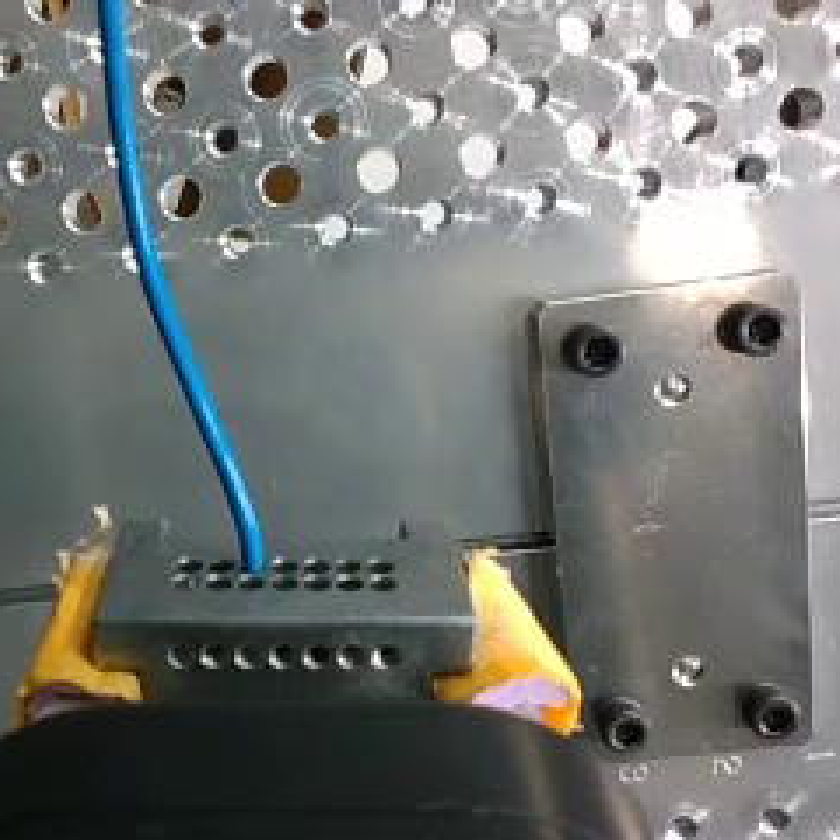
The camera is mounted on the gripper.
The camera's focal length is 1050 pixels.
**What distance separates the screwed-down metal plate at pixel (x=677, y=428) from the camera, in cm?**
21.2 cm

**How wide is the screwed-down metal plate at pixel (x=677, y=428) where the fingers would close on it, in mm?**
50 mm

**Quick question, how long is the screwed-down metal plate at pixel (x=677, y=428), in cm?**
9.9 cm

